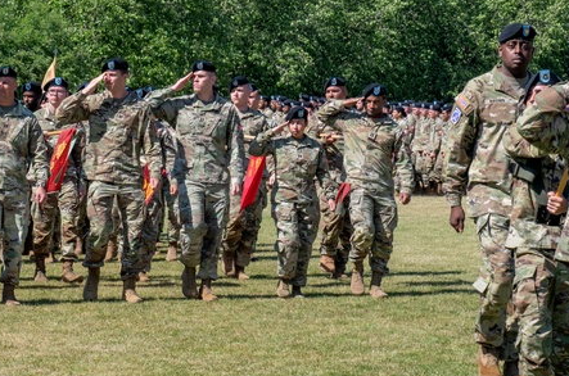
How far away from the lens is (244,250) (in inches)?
743

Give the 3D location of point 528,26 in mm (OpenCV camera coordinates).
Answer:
(1730, -1151, 10710)

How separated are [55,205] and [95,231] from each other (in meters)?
3.32

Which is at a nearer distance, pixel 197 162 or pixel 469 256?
pixel 197 162

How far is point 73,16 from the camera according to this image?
52724 mm

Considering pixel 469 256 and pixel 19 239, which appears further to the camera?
pixel 469 256

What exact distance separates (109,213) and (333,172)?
4.37m

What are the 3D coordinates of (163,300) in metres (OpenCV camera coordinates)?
(-1.28, 1.20, 15.86)

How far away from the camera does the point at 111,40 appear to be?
53.0 meters

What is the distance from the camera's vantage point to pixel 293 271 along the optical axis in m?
16.5

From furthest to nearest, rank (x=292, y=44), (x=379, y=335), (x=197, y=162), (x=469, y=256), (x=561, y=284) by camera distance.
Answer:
(x=292, y=44)
(x=469, y=256)
(x=197, y=162)
(x=379, y=335)
(x=561, y=284)

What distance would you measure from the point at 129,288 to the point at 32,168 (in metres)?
2.17

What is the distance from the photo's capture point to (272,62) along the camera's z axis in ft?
232

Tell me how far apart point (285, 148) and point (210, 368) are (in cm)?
635

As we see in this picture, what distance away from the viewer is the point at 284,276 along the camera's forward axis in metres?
16.5

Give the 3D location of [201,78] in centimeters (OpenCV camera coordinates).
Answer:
(-92, -120, 1644)

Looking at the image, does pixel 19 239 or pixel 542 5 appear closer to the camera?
pixel 19 239

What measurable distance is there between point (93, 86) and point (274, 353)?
4.52 metres

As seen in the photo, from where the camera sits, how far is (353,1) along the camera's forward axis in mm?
75063

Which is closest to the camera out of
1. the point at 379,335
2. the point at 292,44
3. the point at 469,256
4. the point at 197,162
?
the point at 379,335

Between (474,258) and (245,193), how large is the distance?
454cm

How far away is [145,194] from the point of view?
53.6 ft

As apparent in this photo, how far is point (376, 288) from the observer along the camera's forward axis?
55.1ft
